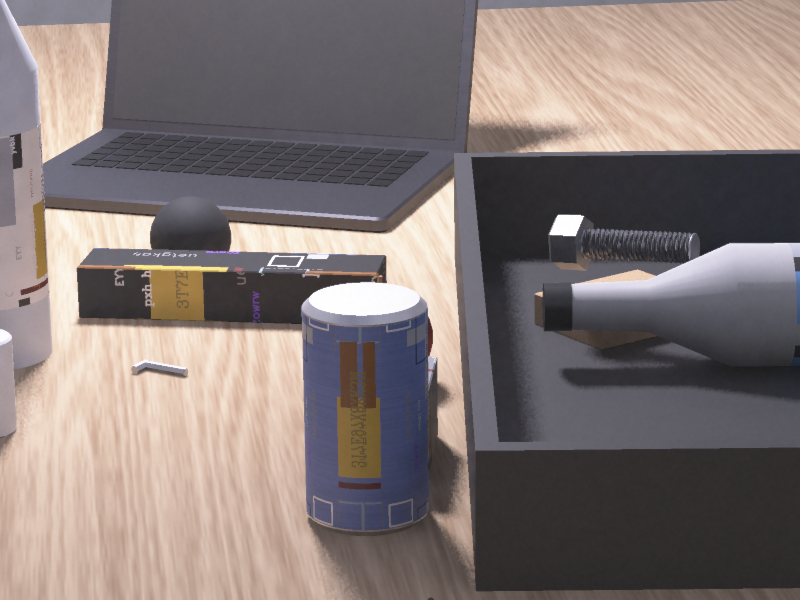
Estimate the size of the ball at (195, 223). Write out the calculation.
True span ≈ 5.2 cm
Opposite edges: (153, 222), (228, 224)
Apparent span = √((228 − 153)² + (224 − 222)²) = 75 px
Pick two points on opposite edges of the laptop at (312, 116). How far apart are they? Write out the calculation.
True span ≈ 31.7 cm
Opposite edges: (103, 116), (469, 116)
Apparent span = 469 − 103 = 366 px
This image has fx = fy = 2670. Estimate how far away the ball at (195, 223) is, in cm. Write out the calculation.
Distance = focal length × true span ÷ apparent span = 2670 × 5.2 ÷ 75 = 185.1 cm
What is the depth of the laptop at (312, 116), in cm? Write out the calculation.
Distance = focal length × true span ÷ apparent span = 2670 × 31.7 ÷ 366 = 231.3 cm
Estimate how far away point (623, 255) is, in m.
1.677
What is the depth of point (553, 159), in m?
1.876
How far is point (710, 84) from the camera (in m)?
2.426
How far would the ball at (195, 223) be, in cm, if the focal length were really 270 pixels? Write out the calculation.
Distance = focal length × true span ÷ apparent span = 270 × 5.2 ÷ 75 = 18.7 cm
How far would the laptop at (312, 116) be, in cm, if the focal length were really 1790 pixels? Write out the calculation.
Distance = focal length × true span ÷ apparent span = 1790 × 31.7 ÷ 366 = 155.0 cm
